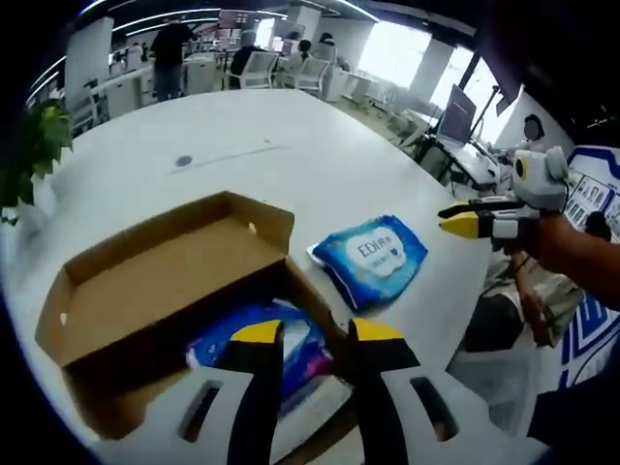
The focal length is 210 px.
distance from camera to point x=178, y=138?

approximately 40.6 cm

Could you check if point x=478, y=170 is closer to the camera than 40 cm? Yes or no?

no

Give me the range from the camera to point x=480, y=155.

approximately 128.8 cm

Guess how far point x=424, y=347 is from the lens.

approximately 24.0 cm

Identify whichever of point x=423, y=126 and point x=325, y=167 lies farther from the camera.

point x=423, y=126

